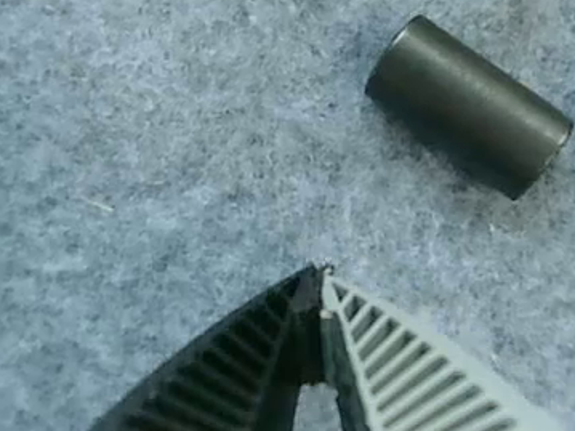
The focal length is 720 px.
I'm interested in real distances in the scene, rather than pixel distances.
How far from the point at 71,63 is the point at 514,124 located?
8.6 centimetres

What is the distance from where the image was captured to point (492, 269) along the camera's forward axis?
13.0cm

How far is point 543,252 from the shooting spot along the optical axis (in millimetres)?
129

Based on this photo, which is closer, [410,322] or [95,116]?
[410,322]

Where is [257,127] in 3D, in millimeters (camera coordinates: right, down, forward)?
(-6, -17, 139)

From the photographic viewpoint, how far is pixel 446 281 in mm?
131

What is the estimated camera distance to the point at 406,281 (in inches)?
5.22

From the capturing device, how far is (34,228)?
145mm

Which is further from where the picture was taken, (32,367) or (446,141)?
(32,367)

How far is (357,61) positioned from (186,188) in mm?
41

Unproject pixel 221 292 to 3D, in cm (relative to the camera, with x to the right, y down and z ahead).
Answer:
(-1.2, 1.4, 13.8)

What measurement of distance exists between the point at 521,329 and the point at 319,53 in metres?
0.064

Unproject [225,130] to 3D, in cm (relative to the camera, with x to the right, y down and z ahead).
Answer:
(-1.2, -1.6, 14.0)

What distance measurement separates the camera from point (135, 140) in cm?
14.2

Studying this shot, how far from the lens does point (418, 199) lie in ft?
0.436

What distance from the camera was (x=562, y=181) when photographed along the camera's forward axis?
0.423 ft

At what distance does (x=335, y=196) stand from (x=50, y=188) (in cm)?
5.5

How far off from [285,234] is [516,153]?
45 millimetres

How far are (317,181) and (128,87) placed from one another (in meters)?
0.041

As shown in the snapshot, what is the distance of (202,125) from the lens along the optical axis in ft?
0.461
